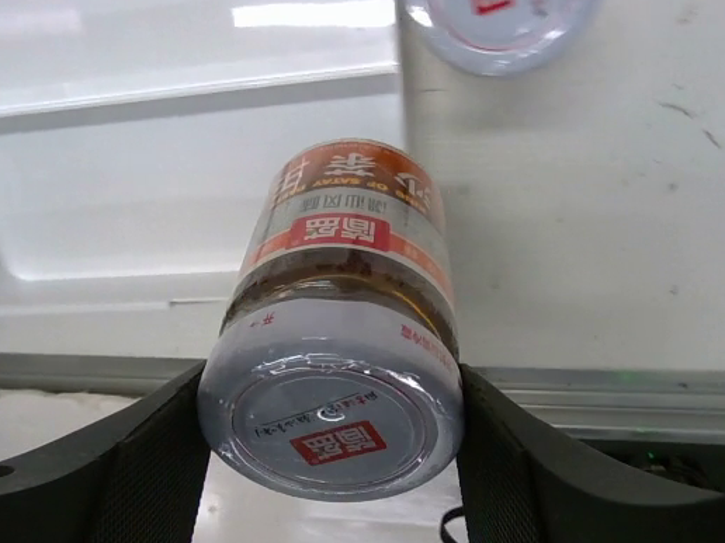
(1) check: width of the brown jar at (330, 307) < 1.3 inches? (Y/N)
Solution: N
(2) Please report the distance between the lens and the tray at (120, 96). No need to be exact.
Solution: 11 inches
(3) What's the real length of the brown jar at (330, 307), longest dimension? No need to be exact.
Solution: 4 inches
